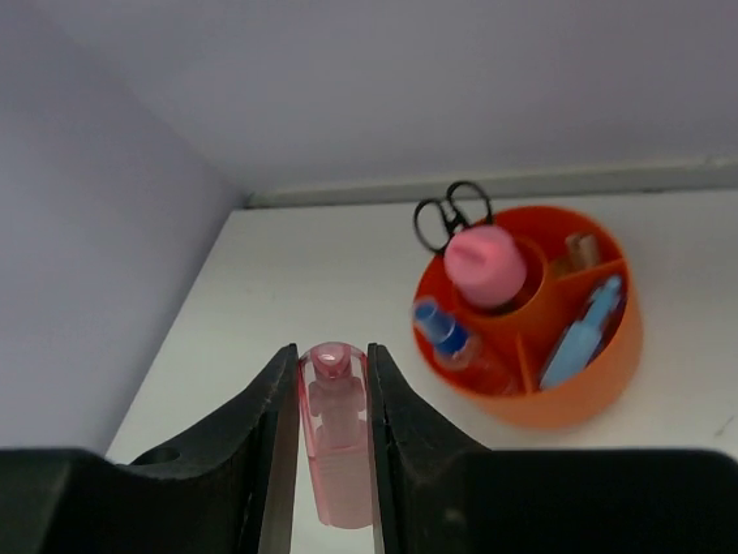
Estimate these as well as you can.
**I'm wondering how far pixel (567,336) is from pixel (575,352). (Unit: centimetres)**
1.1 cm.

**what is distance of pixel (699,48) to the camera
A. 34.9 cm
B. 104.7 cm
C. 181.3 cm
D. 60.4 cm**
A.

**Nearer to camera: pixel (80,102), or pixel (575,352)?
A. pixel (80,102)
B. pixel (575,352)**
B.

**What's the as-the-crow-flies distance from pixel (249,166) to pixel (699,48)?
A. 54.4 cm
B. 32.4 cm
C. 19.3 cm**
A.

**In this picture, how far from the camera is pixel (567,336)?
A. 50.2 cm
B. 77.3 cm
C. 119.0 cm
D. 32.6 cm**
D.

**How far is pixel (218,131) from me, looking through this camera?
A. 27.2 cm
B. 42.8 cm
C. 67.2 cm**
C.

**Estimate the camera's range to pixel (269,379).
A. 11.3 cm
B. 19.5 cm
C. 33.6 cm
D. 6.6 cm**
A.

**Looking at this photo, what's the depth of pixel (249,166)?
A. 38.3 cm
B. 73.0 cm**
B.

